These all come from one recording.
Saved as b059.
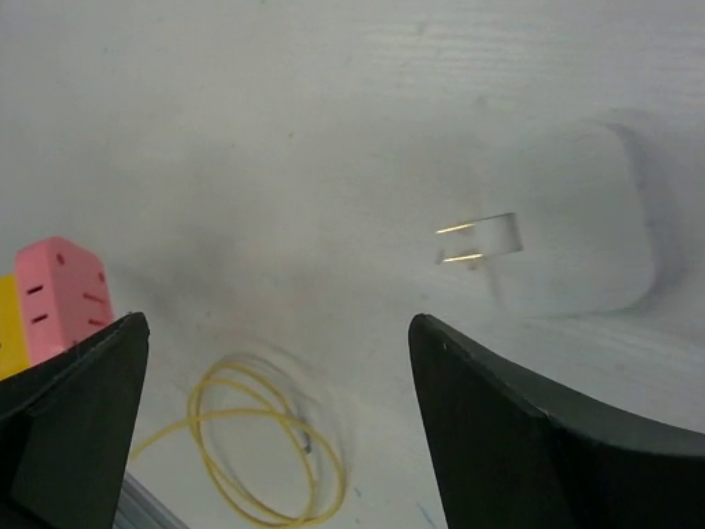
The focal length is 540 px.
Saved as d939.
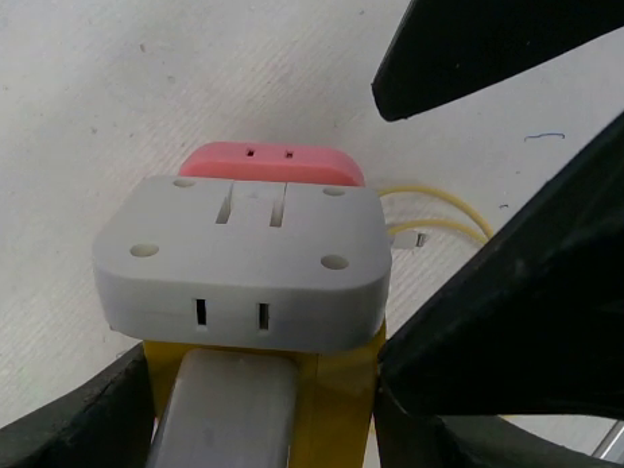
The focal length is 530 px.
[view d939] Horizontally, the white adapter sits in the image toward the left.
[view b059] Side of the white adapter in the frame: right.
